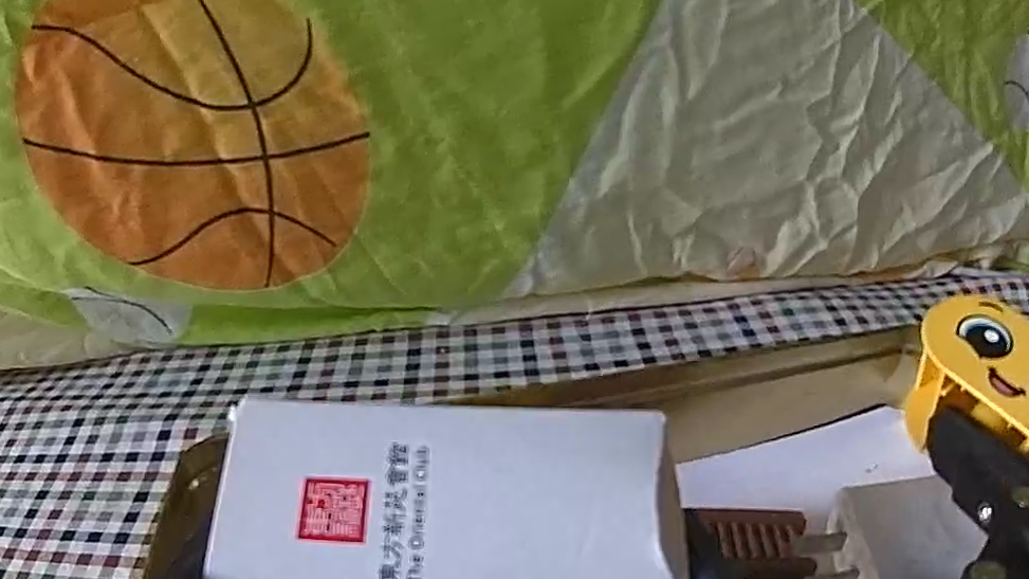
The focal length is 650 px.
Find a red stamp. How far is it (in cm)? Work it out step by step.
Location: (335, 504)
Edge pixels: (301, 507), (366, 513)
Span in pixels = √((366 − 301)² + (513 − 507)²) = 65 px
Physical span ≈ 1.0 cm
Distance from the camera = focal length × physical span ÷ span in pixels = 650 × 1.0 ÷ 65 = 10.0 cm
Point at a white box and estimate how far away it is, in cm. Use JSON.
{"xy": [494, 527], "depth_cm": 9.6}
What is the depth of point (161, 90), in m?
0.234
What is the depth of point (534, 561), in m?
0.092
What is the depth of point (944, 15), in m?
0.243
